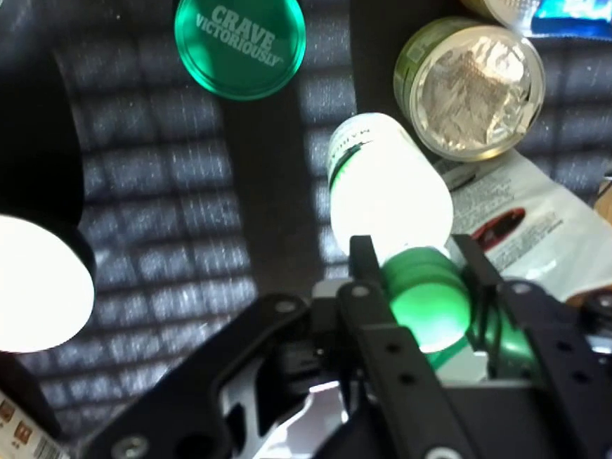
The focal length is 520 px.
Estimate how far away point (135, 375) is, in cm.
50.1
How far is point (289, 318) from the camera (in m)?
0.114
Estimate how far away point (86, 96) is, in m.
0.372
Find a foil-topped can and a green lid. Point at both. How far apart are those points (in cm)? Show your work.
Foil-topped can: at (480, 93), depth ~ 32.2 cm
Green lid: at (240, 32), depth ~ 35.0 cm
Difference in the image plane ~ 16.1 cm
Depth difference = 35.0 - 32.2 = 2.8 cm
Total distance = sqrt(difference in the image plane**2 + depth difference**2) = sqrt(16.1**2 + 2.8**2) = 16.3 cm
